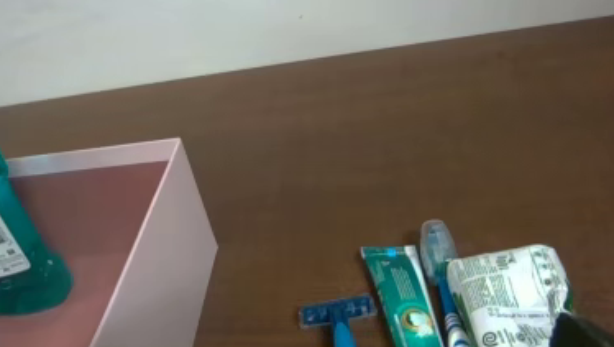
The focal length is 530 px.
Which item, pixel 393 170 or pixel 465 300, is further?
pixel 393 170

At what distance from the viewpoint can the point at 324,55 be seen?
0.619m

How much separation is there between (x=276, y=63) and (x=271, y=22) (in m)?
0.050

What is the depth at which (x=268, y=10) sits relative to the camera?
591 millimetres

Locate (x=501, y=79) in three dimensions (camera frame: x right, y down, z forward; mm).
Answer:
(178, -87, 509)

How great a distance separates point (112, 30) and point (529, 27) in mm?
469

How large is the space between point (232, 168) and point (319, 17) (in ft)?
0.750

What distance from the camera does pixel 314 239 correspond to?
37.0cm

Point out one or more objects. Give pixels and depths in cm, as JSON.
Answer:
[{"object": "toothpaste tube", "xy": [406, 326], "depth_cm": 27.8}, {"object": "packet", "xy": [513, 326], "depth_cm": 25.3}]

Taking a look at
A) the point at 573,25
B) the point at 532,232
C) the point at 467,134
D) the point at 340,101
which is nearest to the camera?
the point at 532,232

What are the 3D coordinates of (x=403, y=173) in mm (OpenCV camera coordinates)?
(72, 0, 416)

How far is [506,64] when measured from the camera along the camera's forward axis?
0.532 meters

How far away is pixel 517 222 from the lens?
35.4 centimetres

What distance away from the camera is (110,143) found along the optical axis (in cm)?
53.7

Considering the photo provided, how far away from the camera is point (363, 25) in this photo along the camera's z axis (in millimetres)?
597

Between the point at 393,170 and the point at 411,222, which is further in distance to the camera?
the point at 393,170

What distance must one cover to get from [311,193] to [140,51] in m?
0.335

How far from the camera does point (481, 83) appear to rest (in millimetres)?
512
